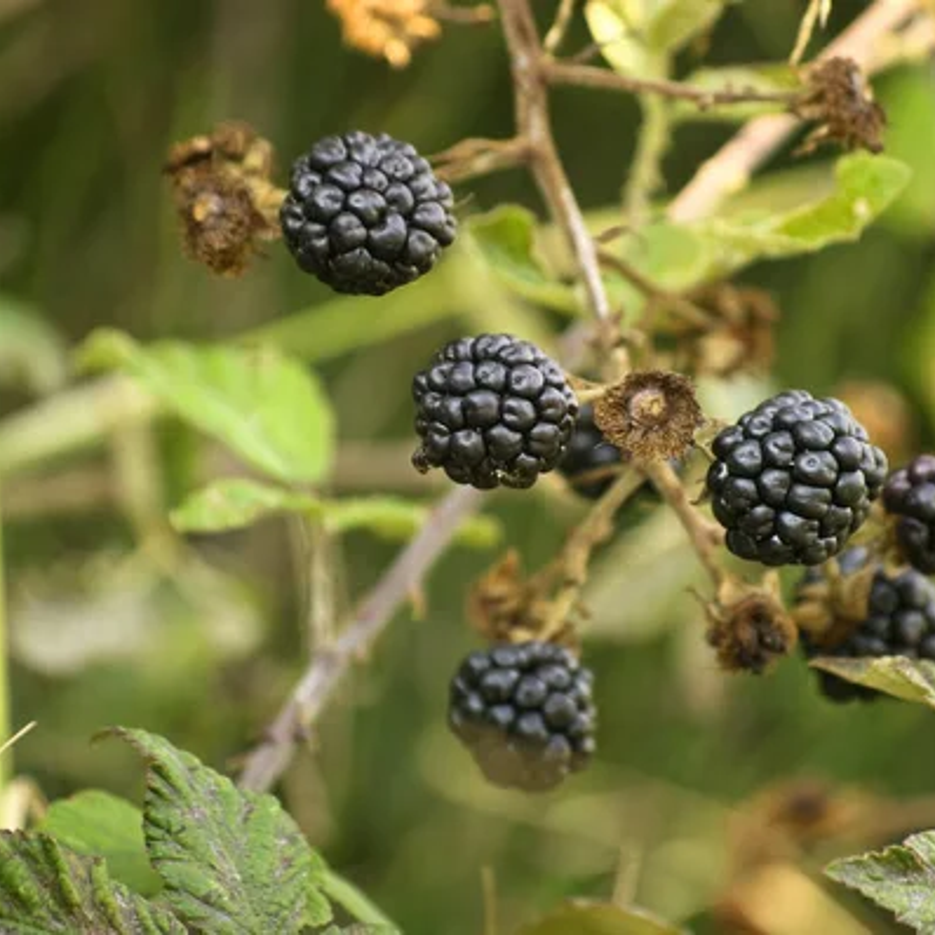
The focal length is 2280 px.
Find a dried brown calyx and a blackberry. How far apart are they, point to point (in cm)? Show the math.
Dried brown calyx: at (224, 196), depth ≈ 22.1 cm
Blackberry: at (792, 480), depth ≈ 20.0 cm
Gap in the image plane ≈ 5.9 cm
Depth gap = 22.1 - 20.0 = 2.1 cm
Total distance = √(gap in the image plane² + depth gap²) = √(5.9² + 2.1²) = 6.3 cm
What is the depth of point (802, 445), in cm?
20.1
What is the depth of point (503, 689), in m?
0.222
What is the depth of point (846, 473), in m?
0.202
